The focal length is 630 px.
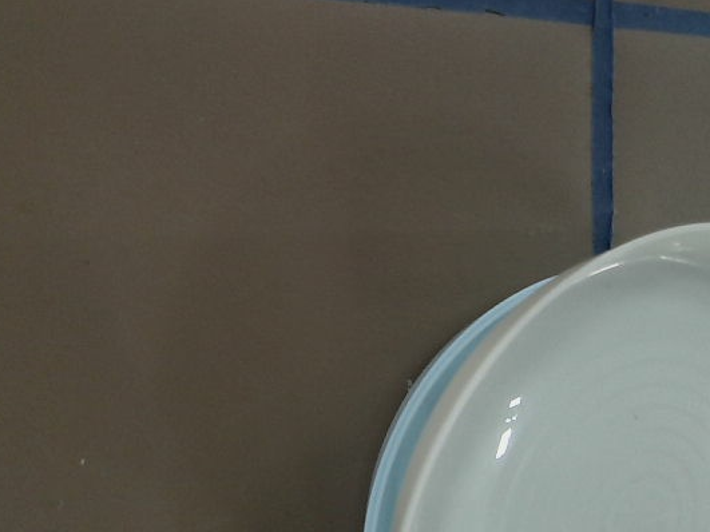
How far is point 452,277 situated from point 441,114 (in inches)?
2.25

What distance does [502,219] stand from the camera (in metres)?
0.23

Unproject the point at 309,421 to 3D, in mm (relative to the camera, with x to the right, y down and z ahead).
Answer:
(-15, 52, 208)

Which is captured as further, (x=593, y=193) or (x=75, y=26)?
(x=593, y=193)

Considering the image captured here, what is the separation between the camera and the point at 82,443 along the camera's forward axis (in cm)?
18.5

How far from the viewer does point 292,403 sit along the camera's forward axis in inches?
8.11

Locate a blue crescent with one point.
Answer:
(421, 400)

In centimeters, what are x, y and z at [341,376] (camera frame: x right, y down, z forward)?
(-0.5, 3.7, 21.1)

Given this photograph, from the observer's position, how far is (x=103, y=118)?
187 millimetres

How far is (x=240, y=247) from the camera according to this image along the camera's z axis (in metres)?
0.20

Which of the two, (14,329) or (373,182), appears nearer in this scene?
(14,329)

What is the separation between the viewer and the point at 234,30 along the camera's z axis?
0.20 m

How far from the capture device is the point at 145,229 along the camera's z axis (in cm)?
19.1

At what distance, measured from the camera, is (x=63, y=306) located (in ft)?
0.60

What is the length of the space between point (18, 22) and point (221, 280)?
0.09 m

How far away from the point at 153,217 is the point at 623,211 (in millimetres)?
175

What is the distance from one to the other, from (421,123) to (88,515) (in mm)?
165
